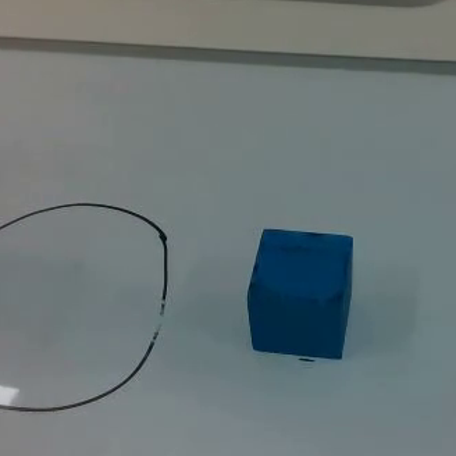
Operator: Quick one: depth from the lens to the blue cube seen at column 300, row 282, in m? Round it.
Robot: That's 0.44 m.
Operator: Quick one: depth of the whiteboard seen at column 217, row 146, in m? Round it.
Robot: That's 0.59 m.
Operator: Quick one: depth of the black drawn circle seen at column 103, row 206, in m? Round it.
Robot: That's 0.56 m.
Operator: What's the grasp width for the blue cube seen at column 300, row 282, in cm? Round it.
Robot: Around 5 cm, I'd say.
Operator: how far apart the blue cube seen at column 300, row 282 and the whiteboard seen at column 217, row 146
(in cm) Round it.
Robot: approx 19 cm
